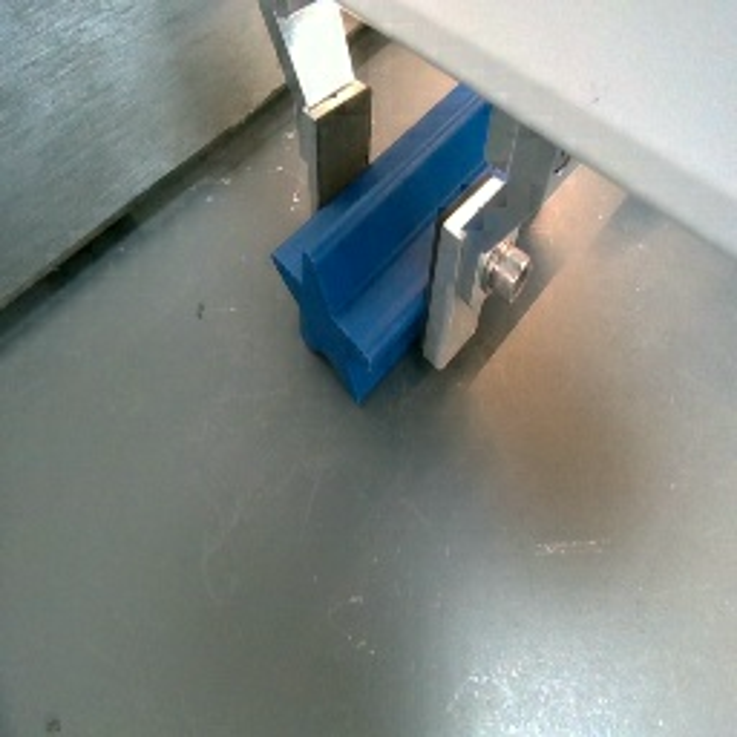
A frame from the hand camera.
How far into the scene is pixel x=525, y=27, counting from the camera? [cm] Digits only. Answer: 6.4
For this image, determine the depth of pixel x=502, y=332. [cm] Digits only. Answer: 15.1
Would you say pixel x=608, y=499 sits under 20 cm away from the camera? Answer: Yes.
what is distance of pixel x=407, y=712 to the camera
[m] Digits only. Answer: 0.107
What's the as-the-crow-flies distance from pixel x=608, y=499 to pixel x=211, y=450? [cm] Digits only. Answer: 11.7
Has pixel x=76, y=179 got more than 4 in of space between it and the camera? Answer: Yes.
